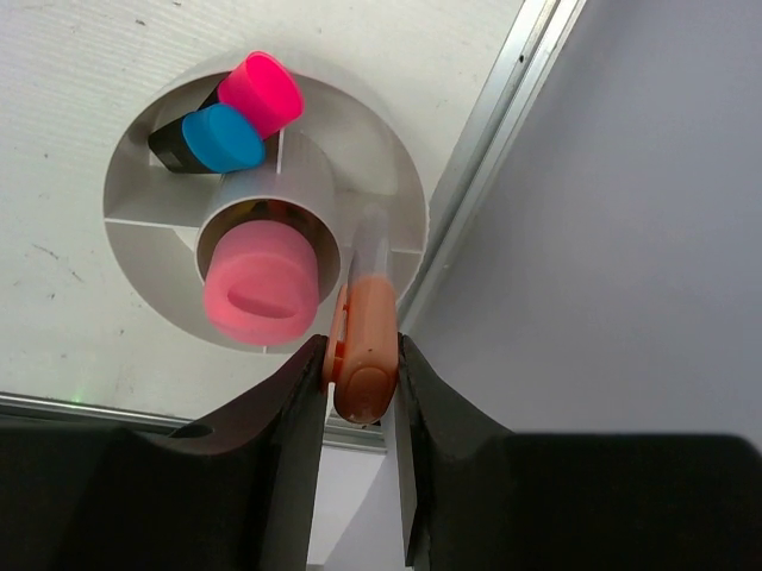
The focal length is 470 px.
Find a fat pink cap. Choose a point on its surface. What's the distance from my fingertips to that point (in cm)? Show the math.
Where the fingertips would meet: at (361, 344), depth ≈ 14.9 cm
Fat pink cap: at (260, 286), depth ≈ 16.4 cm
Forward = object depth − fingertip depth = 16.4 − 14.9 = 1.5 cm
Right of the fingertips ≈ -3.6 cm
Down from the fingertips ≈ -1.9 cm
Distance = √(forward² + right² + down²) = √(1.5² + (-3.6)² + (-1.9)²) = 4.3 cm
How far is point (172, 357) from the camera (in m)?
0.370
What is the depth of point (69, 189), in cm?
28.5
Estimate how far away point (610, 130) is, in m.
0.261
